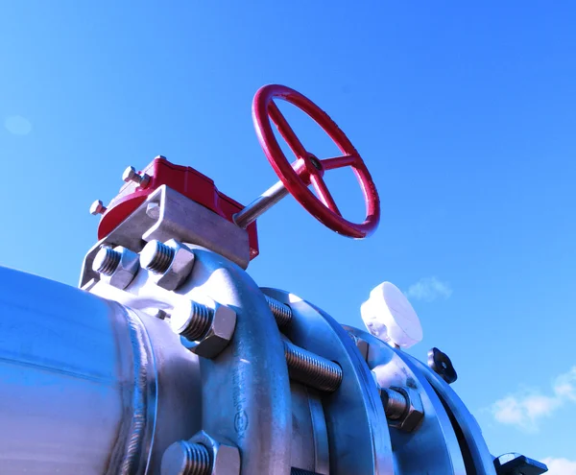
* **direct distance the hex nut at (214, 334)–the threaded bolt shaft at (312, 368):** 9 cm
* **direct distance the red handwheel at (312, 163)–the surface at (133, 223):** 23 cm
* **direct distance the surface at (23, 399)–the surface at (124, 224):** 28 cm
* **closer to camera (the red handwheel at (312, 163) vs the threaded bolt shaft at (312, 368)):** the threaded bolt shaft
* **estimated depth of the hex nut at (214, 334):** 61 cm
